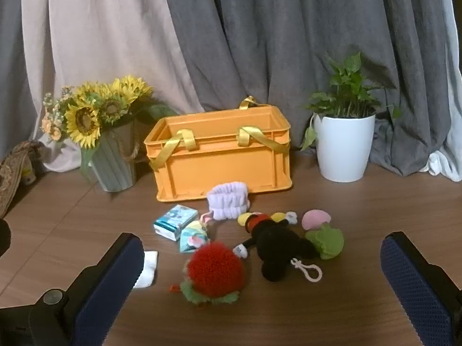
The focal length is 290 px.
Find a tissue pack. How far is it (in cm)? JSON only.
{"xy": [174, 222], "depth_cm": 48.6}
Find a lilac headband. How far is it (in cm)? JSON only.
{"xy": [228, 200], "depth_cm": 52.0}
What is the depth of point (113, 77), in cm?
69.8
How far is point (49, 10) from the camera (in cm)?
60.0
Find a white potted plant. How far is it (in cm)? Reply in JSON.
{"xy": [345, 135], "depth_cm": 57.7}
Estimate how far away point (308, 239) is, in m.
0.421
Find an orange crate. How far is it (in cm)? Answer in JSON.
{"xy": [221, 156], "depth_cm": 57.0}
